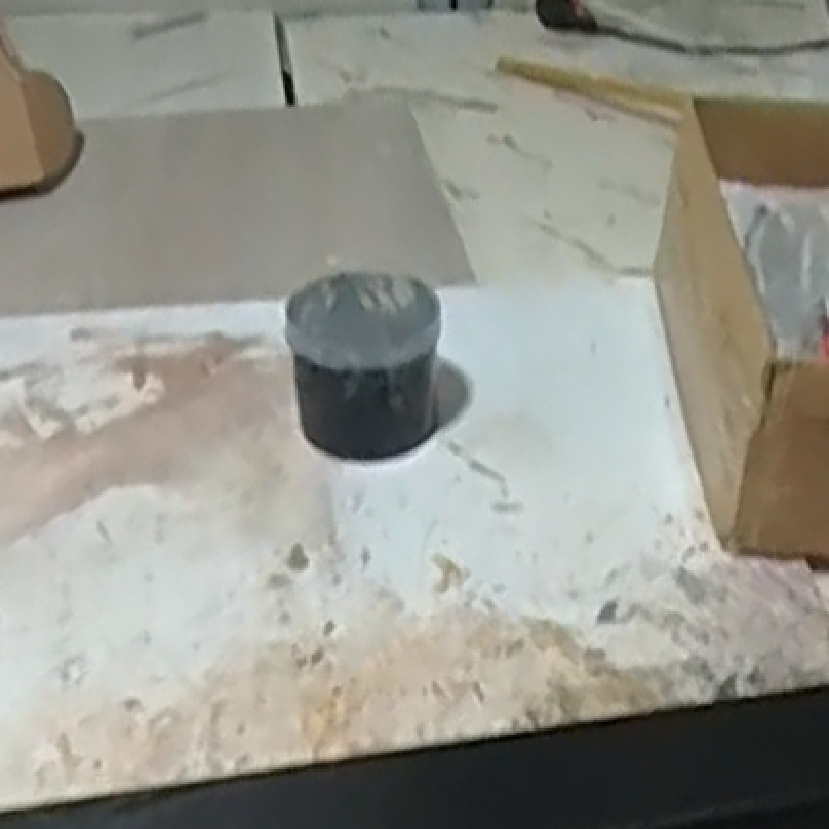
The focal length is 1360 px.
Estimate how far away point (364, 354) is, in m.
0.722
